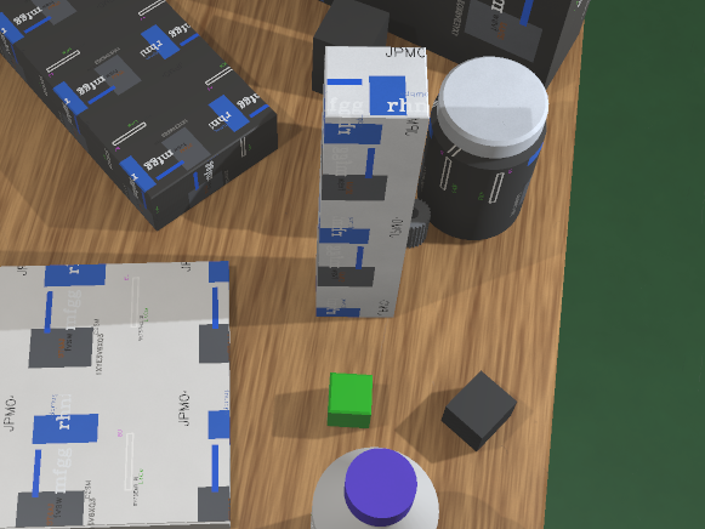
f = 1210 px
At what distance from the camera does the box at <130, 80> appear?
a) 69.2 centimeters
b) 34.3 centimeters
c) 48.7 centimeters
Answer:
a) 69.2 centimeters
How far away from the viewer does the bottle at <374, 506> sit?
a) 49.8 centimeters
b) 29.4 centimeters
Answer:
a) 49.8 centimeters
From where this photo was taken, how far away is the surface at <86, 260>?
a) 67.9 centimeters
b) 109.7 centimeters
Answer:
a) 67.9 centimeters
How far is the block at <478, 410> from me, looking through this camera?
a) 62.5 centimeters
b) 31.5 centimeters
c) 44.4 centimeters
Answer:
a) 62.5 centimeters
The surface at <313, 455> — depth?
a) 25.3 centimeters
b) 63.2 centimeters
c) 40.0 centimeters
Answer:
b) 63.2 centimeters
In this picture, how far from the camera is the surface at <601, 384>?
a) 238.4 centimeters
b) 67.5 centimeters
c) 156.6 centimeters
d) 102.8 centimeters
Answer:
c) 156.6 centimeters
